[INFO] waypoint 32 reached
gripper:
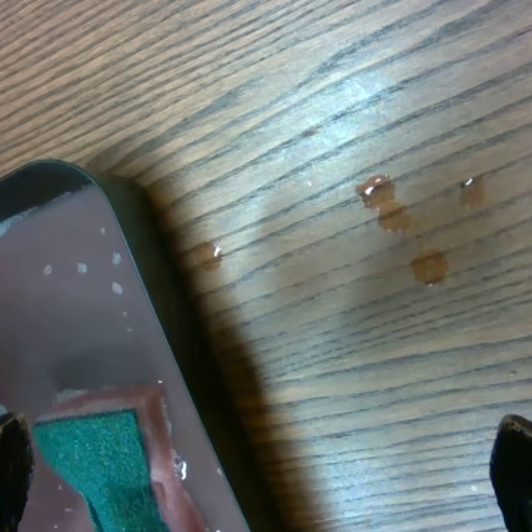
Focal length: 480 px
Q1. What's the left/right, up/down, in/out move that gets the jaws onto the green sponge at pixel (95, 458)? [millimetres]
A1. left by 70 mm / down by 88 mm / forward by 78 mm

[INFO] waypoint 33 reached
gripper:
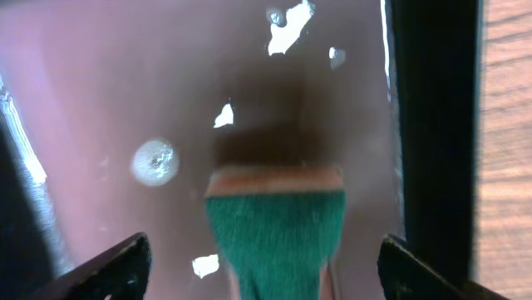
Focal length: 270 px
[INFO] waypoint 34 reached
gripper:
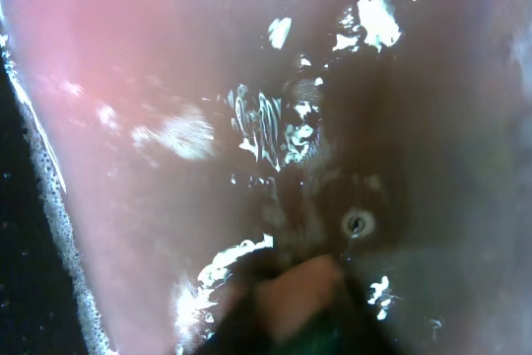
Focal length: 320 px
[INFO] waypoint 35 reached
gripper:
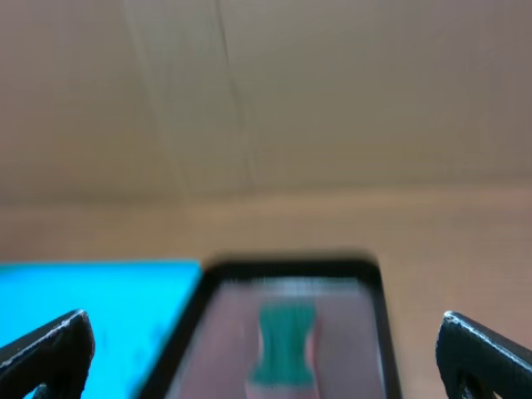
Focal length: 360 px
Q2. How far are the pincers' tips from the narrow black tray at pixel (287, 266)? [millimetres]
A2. 308 mm

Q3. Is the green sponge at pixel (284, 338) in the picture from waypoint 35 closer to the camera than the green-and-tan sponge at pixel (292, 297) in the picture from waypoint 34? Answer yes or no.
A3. no

